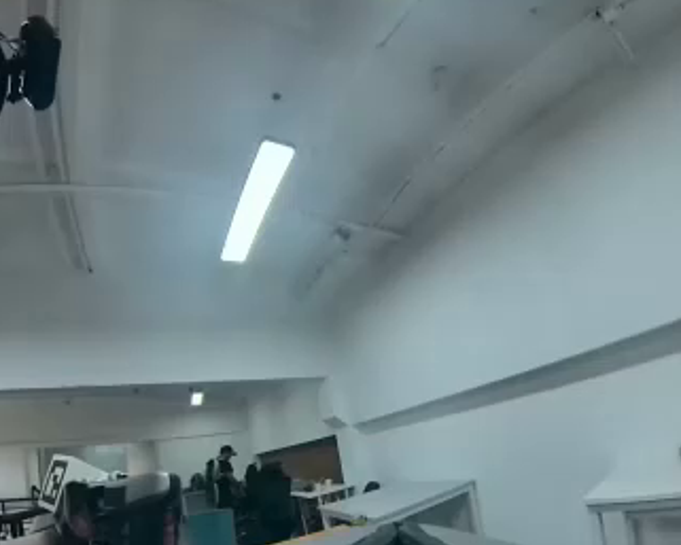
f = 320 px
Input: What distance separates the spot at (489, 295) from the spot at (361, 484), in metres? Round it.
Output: 3.05
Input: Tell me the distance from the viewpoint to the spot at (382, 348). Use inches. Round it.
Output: 138
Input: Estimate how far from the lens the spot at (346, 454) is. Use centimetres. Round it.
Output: 390
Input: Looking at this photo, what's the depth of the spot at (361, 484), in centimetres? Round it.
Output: 359
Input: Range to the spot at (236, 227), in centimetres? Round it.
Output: 263
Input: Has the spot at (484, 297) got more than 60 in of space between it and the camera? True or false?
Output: true
